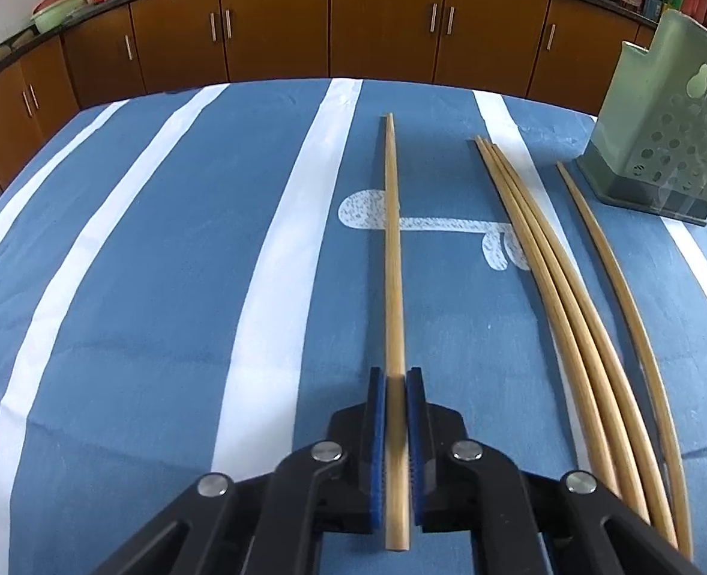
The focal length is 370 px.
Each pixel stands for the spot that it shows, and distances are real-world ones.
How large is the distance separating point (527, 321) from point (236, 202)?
16.3 cm

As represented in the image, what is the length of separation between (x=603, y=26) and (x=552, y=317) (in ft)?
4.88

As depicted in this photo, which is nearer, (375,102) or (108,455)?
(108,455)

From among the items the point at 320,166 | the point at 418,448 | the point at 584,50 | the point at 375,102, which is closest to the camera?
the point at 418,448

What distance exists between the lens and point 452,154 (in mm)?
230

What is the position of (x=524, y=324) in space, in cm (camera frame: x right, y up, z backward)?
(7.4, -1.6, -14.7)

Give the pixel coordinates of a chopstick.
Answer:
(392, 235)

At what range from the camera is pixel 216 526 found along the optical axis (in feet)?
0.17

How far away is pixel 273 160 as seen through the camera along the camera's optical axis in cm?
22.3

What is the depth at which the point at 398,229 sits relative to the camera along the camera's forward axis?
0.581ft

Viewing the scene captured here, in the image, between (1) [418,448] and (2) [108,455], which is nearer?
(1) [418,448]

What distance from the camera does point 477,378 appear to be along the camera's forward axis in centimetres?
13.2

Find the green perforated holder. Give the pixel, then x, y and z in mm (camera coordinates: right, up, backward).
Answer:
(679,139), at (205, 98, -152)

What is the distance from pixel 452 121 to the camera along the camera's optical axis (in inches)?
10.24

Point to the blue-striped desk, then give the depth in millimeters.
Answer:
[157, 259], 172 millimeters

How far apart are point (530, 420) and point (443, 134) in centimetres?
20.6

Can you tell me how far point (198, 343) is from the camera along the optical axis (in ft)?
0.47

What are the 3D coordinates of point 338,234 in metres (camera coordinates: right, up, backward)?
(-0.008, 0.026, -0.180)

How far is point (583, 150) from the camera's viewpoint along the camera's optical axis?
0.25 m

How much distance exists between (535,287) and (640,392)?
0.237 ft
